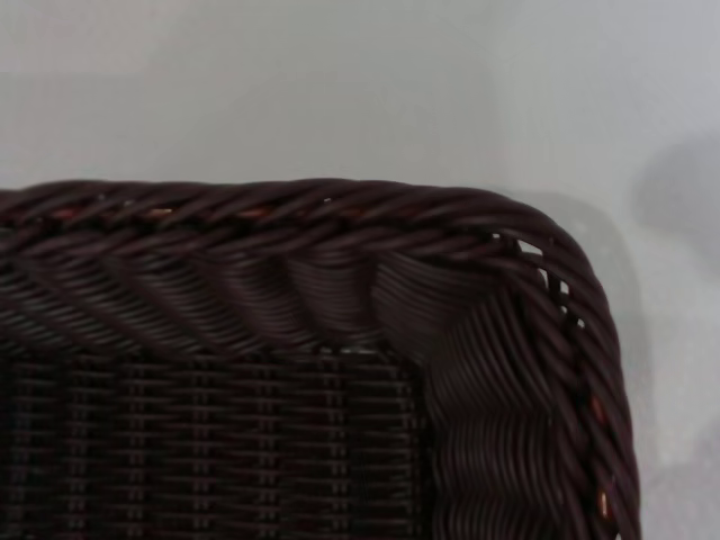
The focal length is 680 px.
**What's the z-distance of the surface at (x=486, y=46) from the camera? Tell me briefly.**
Close to 27.2 centimetres.

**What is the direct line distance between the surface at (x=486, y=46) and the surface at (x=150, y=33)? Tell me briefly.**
Around 13.9 centimetres.

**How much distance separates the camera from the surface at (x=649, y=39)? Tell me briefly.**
That's 26.6 centimetres.

